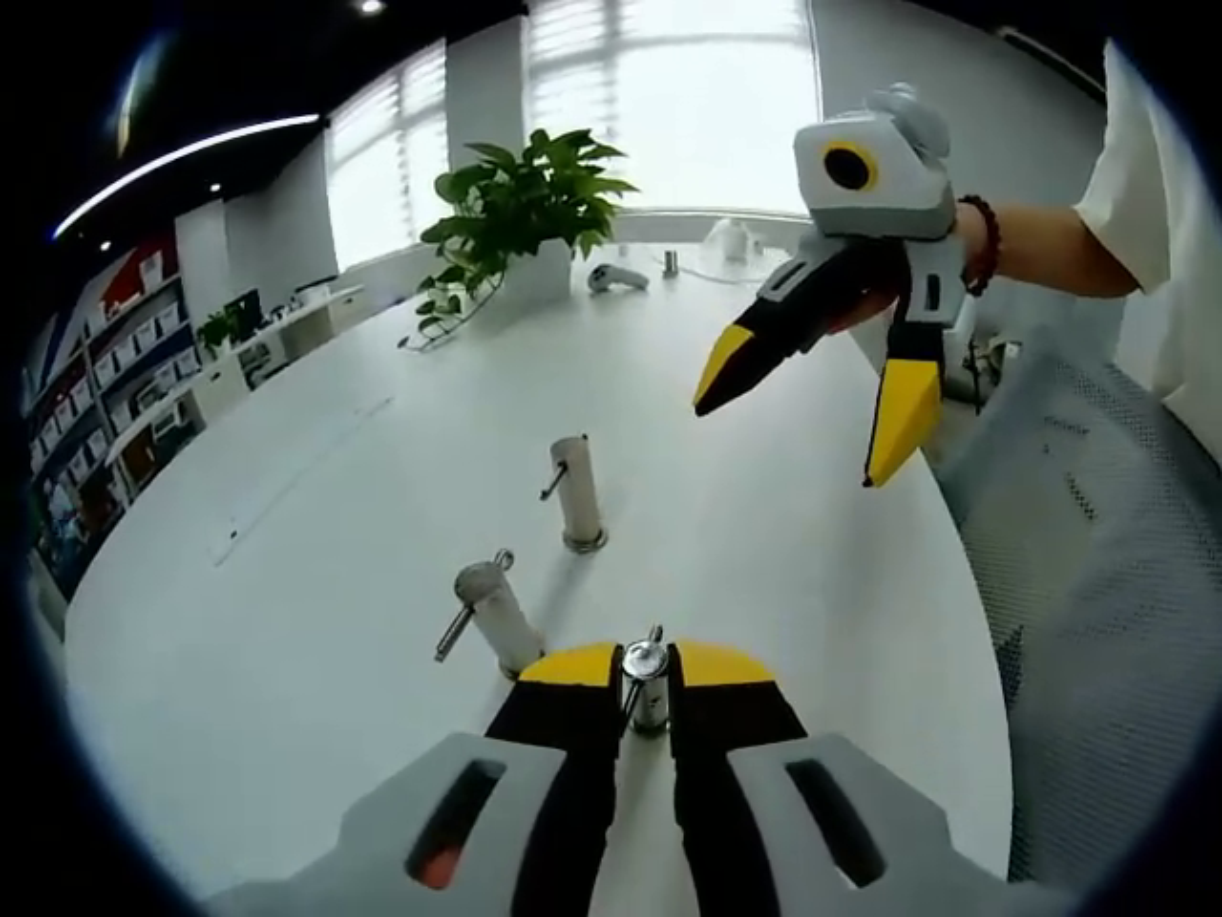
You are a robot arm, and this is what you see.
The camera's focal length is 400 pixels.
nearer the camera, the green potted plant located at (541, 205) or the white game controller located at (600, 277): green potted plant
